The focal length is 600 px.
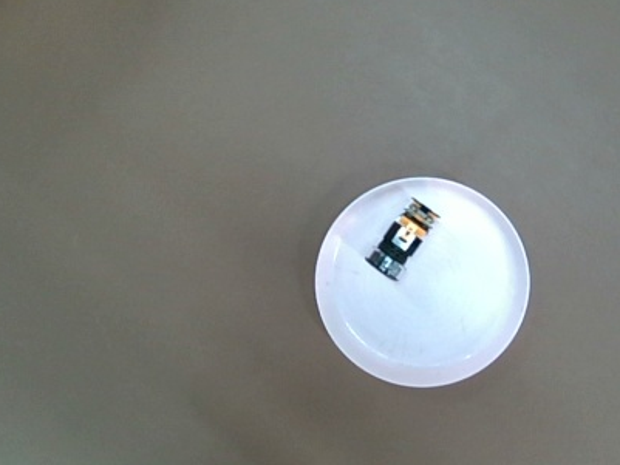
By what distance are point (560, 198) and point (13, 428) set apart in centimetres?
57.8

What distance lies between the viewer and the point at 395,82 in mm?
516

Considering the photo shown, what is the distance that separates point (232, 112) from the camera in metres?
0.546

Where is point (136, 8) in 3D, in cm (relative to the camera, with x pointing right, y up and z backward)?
(-15.0, 19.6, -55.3)

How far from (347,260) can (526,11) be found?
258 millimetres

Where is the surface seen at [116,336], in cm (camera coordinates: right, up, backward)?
(-18.5, -10.1, -59.0)

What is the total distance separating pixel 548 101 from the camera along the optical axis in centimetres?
49.3

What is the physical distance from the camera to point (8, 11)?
1.887ft

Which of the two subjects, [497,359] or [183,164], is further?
[183,164]

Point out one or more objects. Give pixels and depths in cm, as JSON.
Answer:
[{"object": "orange switch", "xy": [401, 243], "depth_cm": 50.1}, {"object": "pink plate", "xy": [464, 337], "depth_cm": 52.2}]

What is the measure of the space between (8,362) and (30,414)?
0.188ft

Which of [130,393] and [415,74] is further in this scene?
[130,393]

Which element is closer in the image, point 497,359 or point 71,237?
point 497,359

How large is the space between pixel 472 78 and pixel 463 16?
0.051m

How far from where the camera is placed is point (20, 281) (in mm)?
603

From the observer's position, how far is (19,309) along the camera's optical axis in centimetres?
60.7

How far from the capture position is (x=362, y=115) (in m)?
0.525

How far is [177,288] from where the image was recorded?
574mm
